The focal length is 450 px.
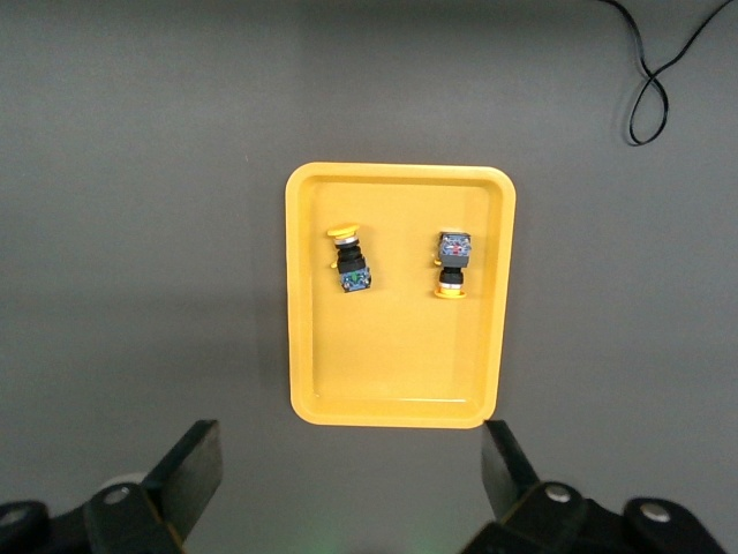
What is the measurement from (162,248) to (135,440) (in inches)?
11.22

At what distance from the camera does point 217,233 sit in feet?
1.833

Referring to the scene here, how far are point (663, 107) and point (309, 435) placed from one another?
1.983ft

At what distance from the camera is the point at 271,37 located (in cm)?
50.3

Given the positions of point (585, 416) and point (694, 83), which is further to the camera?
point (585, 416)

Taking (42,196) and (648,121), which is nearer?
(648,121)

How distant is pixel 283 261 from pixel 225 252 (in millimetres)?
74

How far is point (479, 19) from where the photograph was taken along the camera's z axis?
0.494 meters

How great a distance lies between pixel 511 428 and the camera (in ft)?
2.007

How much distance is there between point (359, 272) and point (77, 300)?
378 mm

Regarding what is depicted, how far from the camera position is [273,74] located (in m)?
0.513

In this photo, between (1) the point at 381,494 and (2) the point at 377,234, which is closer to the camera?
(2) the point at 377,234

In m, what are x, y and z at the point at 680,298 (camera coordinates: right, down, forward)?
(0.392, 0.025, 0.562)

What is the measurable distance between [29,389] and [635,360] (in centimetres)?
82.7

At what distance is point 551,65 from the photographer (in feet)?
1.649

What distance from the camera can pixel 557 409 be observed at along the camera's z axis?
60.3 cm

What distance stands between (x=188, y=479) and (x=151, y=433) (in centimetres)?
58.8

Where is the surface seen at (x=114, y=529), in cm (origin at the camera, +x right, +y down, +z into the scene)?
(-5.3, 5.2, 9.2)

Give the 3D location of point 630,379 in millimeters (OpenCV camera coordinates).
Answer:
(343, 134, 590)

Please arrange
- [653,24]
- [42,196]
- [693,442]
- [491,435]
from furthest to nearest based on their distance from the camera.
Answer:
[693,442] > [42,196] > [653,24] > [491,435]

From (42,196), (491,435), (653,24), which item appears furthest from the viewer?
(42,196)

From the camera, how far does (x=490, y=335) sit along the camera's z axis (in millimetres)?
553

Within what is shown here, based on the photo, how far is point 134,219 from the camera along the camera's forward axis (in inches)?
21.92
